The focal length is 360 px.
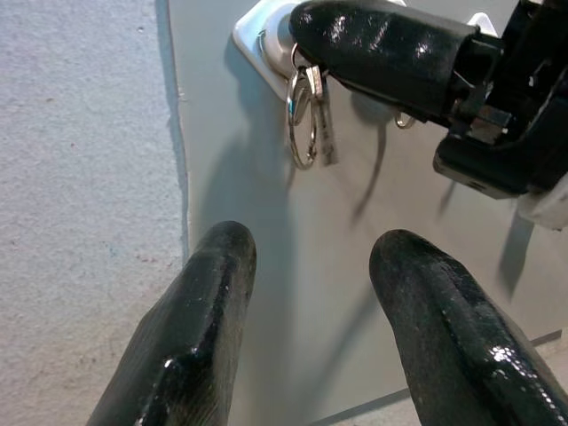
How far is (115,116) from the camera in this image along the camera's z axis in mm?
147

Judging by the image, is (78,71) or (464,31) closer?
(464,31)

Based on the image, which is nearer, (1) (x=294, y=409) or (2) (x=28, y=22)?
(2) (x=28, y=22)

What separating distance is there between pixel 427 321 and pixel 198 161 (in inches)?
4.74

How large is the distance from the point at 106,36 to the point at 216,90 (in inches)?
1.81

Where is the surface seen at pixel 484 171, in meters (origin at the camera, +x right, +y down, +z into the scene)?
(0.063, -0.013, 0.115)

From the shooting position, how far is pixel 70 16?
0.135 m

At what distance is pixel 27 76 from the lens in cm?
13.2

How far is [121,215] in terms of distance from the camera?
15.3cm

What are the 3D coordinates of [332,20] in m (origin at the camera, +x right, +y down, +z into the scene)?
(0.015, -0.066, 0.124)

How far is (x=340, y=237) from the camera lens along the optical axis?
19.6 centimetres

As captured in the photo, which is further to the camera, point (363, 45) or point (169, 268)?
point (169, 268)

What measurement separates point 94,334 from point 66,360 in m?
0.015

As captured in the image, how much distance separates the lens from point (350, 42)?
12.3 cm

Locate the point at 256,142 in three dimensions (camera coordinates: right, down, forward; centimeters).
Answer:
(-1.4, -3.2, 16.9)

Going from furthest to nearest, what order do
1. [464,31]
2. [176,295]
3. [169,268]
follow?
1. [169,268]
2. [464,31]
3. [176,295]

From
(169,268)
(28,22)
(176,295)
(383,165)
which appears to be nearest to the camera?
(176,295)

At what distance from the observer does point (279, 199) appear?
0.178m

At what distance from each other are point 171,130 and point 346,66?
0.078 meters

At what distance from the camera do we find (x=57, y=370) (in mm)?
152

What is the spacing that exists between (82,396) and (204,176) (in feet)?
0.362

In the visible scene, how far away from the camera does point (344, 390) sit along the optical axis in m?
0.217

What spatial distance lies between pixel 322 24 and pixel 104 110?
9.1 cm
